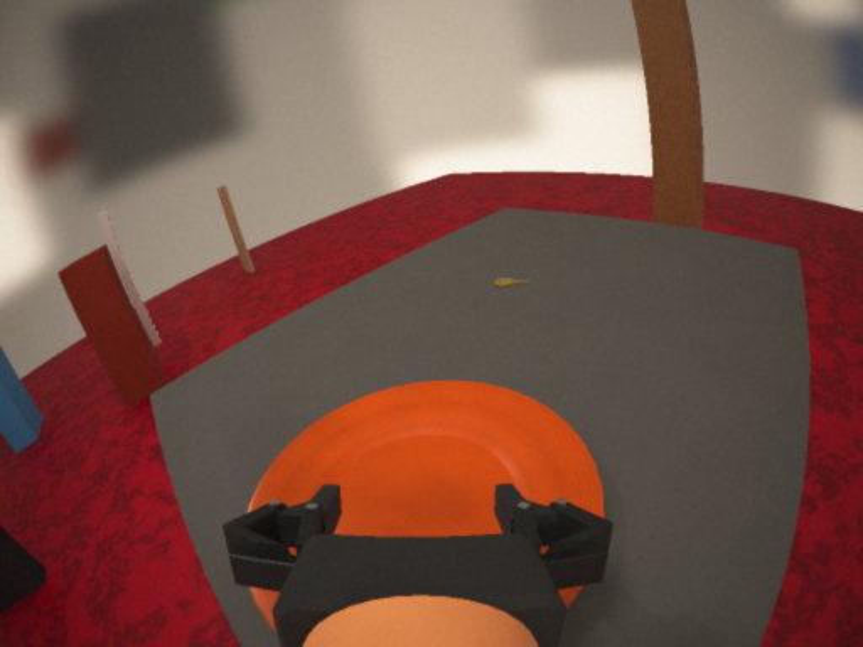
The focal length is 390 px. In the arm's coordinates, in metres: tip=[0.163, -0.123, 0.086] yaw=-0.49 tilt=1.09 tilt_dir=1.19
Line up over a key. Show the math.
Key: at (509, 282)
Spot straight below the gripper: (441, 558)
Gap right in the picture ≈ 0.104 m
Gap up in the picture ≈ 0.333 m
Picture right, in the arm's axes = (cos(yaw), sin(yaw)) = (cos(-0.49), sin(-0.49)) = (0.882, -0.471)
Picture up, in the arm's axes = (-sin(yaw), cos(yaw)) = (0.471, 0.882)
Move = gap right × picture right + gap up × picture up = 0.104 × (0.882, -0.471) + 0.333 × (0.471, 0.882) = (0.249, 0.245) m
New position = tip + move = (0.163, -0.123) + (0.249, 0.245) = (0.412, 0.122) m
Distance to move = √(0.249² + 0.245²) = 0.349 m
Lined up to begin with (within 0.02 m)? 0.349 ≥ 0.02, so no
